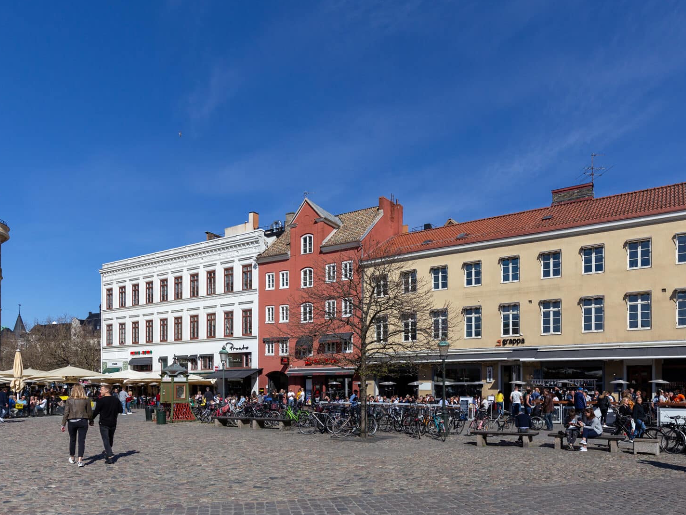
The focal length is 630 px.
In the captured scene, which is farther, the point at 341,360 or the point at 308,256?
the point at 308,256

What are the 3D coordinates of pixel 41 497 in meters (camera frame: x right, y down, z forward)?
(-4.56, 3.66, 10.08)

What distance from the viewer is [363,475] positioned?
1185 centimetres

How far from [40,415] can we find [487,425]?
24077 mm

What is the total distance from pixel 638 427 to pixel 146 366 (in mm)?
40239

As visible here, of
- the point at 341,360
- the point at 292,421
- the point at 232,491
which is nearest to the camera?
the point at 232,491

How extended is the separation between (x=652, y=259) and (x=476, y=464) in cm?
1816

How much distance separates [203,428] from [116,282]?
32.8 meters

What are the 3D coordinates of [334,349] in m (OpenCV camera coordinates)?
(-0.43, 5.13, 35.54)

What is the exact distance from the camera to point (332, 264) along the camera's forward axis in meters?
38.0

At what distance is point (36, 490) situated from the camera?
421 inches

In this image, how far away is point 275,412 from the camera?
2515 centimetres

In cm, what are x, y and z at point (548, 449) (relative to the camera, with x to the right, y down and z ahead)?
(545, 509, 1645)

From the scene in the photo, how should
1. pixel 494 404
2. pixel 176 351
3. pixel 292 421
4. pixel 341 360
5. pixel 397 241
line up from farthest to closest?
pixel 176 351 → pixel 397 241 → pixel 341 360 → pixel 494 404 → pixel 292 421

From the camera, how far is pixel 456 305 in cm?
3391

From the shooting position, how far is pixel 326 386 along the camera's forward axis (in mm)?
39275

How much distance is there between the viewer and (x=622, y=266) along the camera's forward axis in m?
28.3

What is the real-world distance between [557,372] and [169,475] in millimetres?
22493

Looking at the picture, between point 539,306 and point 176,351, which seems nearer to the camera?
point 539,306

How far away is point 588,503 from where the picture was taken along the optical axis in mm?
9121

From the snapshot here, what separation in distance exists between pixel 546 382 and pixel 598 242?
722 centimetres

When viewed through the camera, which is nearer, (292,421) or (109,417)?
(109,417)

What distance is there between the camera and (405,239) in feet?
128
